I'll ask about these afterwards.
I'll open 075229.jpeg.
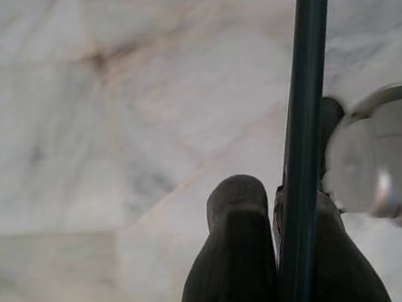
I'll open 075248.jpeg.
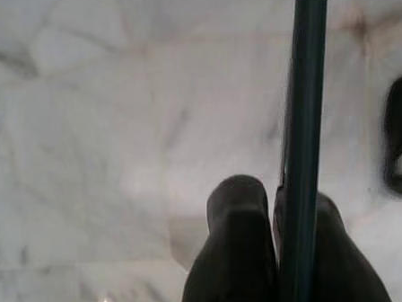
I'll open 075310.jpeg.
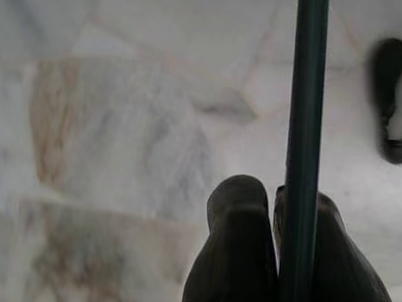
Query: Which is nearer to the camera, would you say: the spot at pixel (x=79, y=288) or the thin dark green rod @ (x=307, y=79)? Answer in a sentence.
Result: The spot at pixel (x=79, y=288) and the thin dark green rod @ (x=307, y=79) differ in depth, and the closer of them is the thin dark green rod @ (x=307, y=79).
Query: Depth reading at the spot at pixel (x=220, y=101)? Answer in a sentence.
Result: The spot at pixel (x=220, y=101) appears at a camera distance of 26.1 inches.
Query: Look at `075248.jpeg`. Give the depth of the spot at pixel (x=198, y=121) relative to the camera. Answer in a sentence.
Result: The distance between the camera and the spot at pixel (x=198, y=121) comes out to 25.5 inches.
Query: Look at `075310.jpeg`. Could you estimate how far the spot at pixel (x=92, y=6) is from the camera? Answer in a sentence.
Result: The image puts the spot at pixel (x=92, y=6) at a depth of 28.8 inches.
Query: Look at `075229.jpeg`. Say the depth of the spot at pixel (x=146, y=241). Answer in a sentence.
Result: The distance from the camera to the spot at pixel (x=146, y=241) is 27.2 inches.
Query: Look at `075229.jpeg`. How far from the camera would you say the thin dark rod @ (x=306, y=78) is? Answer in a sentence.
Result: The thin dark rod @ (x=306, y=78) lies at roughly 2.4 inches from the camera.
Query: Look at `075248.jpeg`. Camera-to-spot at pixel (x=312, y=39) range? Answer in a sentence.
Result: The distance between the lens and the spot at pixel (x=312, y=39) is 2.5 inches.
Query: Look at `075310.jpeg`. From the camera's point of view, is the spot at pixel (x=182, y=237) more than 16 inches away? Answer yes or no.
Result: Yes
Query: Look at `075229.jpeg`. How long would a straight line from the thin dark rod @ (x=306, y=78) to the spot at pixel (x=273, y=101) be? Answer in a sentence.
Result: The Euclidean distance from the thin dark rod @ (x=306, y=78) to the spot at pixel (x=273, y=101) measures 21.9 inches.
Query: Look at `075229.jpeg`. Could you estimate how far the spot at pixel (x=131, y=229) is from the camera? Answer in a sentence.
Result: The distance between the lens and the spot at pixel (x=131, y=229) is 27.3 inches.
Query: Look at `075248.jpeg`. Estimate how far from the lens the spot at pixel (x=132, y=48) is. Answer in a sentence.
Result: Measured from the camera, the spot at pixel (x=132, y=48) is 25.8 inches away.
